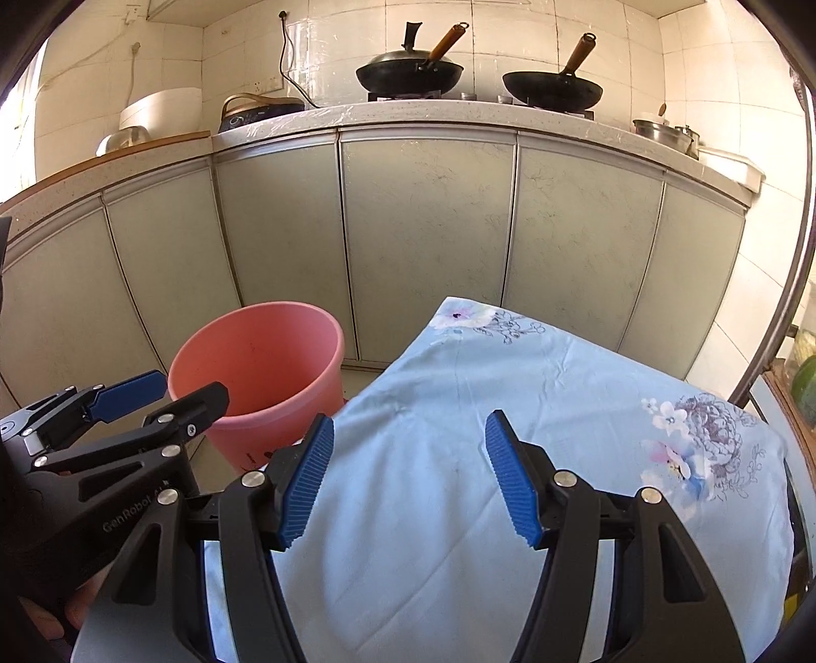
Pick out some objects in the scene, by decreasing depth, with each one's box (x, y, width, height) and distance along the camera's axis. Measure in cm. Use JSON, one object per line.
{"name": "black wok", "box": [356, 22, 113, 75], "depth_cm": 61.4}
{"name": "black wok", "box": [503, 33, 100, 80], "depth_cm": 57.4}
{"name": "pink plastic bucket", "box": [168, 301, 176, 170], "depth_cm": 45.8}

